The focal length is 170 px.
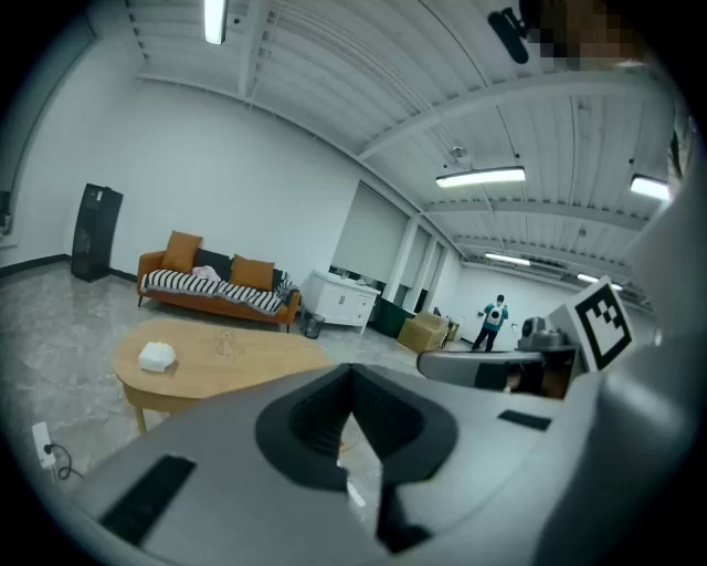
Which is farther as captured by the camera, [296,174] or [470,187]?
[470,187]

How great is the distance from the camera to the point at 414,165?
2.282 metres

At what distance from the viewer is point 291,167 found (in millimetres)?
1962

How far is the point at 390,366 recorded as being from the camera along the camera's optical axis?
1946mm

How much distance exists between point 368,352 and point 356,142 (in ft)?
10.312

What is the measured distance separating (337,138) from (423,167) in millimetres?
1421

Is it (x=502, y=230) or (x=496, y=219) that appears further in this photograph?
(x=502, y=230)

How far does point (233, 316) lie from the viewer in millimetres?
1741

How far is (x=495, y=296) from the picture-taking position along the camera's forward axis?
4.511 m

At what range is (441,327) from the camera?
2.842 metres

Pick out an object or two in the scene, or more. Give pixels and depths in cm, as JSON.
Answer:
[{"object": "white cabinet", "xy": [341, 302], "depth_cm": 239.4}, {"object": "table", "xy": [253, 359], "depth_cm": 64.7}, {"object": "orange sofa", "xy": [210, 303], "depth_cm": 131.4}]

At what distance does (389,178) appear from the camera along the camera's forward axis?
2.699 meters

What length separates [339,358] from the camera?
1767mm

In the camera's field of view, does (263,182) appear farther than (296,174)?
No

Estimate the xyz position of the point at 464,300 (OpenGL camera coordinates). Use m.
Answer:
(3.987, -0.596, -5.223)

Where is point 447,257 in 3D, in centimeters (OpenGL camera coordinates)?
(301.7, 82.2, -476.7)

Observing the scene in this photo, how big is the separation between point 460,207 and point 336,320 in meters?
3.096

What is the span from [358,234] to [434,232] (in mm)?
2440
